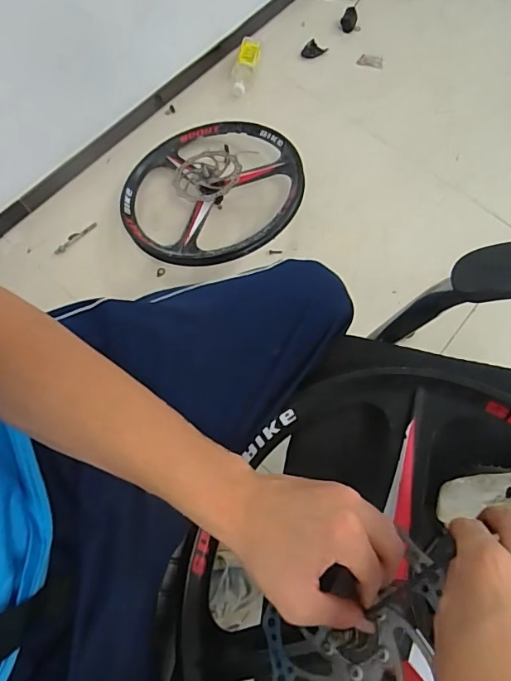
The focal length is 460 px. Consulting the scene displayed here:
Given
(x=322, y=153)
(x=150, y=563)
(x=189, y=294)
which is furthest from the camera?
(x=322, y=153)

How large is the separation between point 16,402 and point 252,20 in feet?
4.540

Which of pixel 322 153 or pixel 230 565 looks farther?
pixel 322 153

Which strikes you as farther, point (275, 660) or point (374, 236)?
point (374, 236)

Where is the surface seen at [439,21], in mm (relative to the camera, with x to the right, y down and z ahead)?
(537, -933, 1277)

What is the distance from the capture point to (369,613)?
0.314 metres

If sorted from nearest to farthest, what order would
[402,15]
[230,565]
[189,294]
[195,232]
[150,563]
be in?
1. [150,563]
2. [189,294]
3. [230,565]
4. [195,232]
5. [402,15]

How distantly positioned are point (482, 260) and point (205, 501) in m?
0.277

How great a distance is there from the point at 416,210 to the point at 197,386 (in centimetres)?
79.2

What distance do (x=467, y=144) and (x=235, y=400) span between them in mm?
1000

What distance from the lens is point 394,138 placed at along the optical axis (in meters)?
1.150

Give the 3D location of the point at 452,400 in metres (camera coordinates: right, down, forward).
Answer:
(0.178, 0.053, 0.404)

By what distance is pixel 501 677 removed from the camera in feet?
0.626

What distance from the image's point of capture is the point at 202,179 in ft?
3.270

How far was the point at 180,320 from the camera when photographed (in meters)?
0.446

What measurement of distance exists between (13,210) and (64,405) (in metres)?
0.940

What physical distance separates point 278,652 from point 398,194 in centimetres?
94.7

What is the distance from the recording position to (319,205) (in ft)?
3.575

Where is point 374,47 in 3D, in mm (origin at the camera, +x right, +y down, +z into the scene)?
(339, -832, 1257)

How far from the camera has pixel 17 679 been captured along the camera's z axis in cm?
38.6

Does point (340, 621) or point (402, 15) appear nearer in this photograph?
point (340, 621)

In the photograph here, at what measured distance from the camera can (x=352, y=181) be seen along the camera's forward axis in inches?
43.00

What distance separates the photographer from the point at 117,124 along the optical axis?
45.48 inches
